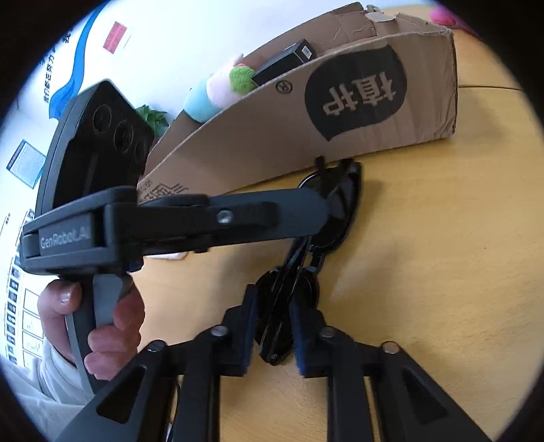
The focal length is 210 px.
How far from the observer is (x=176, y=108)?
3.375ft

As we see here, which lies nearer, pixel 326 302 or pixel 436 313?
pixel 436 313

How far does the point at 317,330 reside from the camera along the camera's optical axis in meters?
0.077

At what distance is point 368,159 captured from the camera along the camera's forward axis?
0.504 feet

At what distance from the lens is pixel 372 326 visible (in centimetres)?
10.4

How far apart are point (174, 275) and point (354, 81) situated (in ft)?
0.943

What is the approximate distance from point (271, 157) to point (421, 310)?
0.166m

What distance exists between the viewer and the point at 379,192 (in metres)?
0.135

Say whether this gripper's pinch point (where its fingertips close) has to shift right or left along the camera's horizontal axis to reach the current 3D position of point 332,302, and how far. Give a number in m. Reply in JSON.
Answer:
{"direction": "right", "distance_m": 0.037}

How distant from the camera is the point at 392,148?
0.467ft

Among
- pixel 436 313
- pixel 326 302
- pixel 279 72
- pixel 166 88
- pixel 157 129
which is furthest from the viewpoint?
pixel 157 129

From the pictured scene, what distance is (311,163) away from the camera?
0.591 ft

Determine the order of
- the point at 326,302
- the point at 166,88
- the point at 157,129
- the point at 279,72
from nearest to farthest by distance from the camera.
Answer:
the point at 326,302
the point at 279,72
the point at 166,88
the point at 157,129

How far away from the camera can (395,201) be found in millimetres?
125

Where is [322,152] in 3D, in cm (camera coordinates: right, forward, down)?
(4.2, 16.6, -7.1)

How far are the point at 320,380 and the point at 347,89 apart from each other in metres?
0.186

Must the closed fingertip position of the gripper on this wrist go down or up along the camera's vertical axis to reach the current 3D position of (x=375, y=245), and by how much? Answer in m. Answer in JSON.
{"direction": "up", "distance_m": 0.030}

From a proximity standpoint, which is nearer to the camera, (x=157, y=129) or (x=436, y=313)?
(x=436, y=313)

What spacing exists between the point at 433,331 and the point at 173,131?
51.0cm

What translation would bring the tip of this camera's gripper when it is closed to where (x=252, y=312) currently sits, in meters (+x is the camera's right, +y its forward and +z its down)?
(-0.010, -0.040, -0.002)

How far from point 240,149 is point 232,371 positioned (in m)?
0.166

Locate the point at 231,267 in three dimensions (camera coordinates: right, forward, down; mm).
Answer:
(-40, 196, 31)

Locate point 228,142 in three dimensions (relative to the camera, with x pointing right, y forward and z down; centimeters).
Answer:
(-3.8, 16.4, -7.9)

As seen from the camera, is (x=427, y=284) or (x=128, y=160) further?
(x=128, y=160)

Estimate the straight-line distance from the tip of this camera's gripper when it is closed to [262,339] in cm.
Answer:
3.1

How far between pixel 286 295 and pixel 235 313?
0.097 ft

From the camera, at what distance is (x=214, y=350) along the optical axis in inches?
2.55
